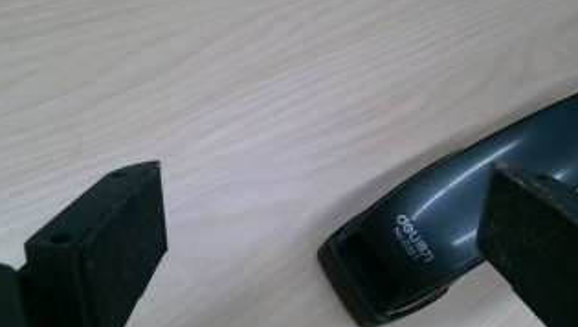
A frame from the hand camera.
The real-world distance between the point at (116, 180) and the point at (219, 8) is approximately 8.4 in.
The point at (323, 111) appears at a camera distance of 9.6 in.
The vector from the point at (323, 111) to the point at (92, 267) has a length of 7.5 in.
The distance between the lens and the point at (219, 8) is 10.8 in.
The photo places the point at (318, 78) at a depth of 10.1 in.
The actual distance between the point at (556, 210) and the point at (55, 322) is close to 3.8 in.
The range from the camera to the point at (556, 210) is 3.0 in.
